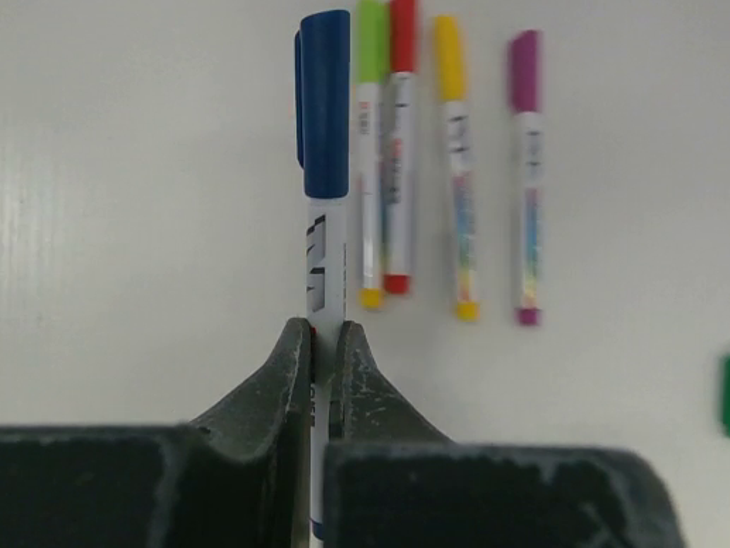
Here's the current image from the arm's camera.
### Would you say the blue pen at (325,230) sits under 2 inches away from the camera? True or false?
false

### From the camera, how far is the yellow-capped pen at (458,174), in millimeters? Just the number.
247

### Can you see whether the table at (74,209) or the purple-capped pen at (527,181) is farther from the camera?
purple-capped pen

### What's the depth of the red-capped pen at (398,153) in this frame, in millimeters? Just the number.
241

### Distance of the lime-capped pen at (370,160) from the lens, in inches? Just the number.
9

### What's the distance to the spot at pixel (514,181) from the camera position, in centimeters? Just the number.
26

